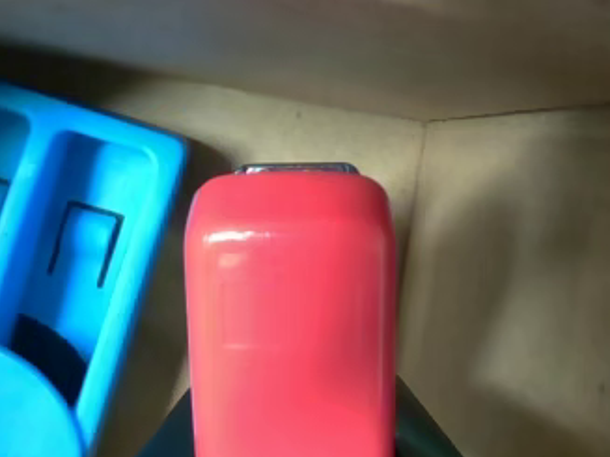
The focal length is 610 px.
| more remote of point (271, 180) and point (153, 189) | point (153, 189) |
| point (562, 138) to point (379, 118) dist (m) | 0.055 |
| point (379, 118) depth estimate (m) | 0.139 |
